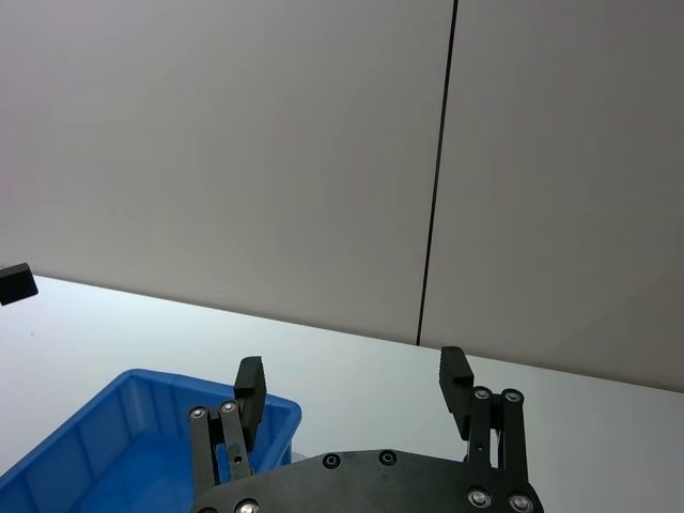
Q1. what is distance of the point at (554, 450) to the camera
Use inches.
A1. 16.5

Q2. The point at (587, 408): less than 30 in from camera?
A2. Yep.

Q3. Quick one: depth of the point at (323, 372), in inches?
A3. 20.6

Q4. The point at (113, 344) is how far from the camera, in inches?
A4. 22.0

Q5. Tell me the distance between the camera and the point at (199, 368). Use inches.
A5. 20.6

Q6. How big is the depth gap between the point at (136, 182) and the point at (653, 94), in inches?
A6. 8.7

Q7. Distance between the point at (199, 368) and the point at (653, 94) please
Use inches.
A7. 22.6

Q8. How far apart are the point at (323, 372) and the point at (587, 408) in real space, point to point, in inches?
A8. 12.1

